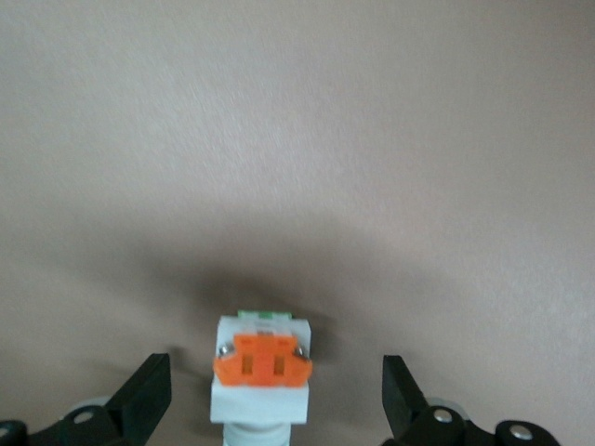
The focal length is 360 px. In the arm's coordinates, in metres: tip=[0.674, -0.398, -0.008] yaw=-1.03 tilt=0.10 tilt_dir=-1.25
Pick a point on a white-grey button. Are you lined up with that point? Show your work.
White-grey button: at (260, 403)
Going straight down, the gripper lands at: (277, 363)
Offset right in the image ≈ -0.008 m
Offset up in the image ≈ -0.003 m
Image right, in the arm's axes = (cos(yaw), sin(yaw)) = (cos(-1.03), sin(-1.03)) = (0.515, -0.857)
Image up, in the arm's axes = (-sin(yaw), cos(yaw)) = (0.857, 0.515)
Move = offset right × image right + offset up × image up = -0.008 × (0.515, -0.857) + (-0.003) × (0.857, 0.515) = (-0.007, 0.005) m
Target = tip + move = (0.674, -0.398) + (-0.007, 0.005) = (0.667, -0.393) m
Distance to move = √((-0.007)² + 0.005²) = 0.009 m
Lined up (within 0.02 m)? 0.009 < 0.02, so yes
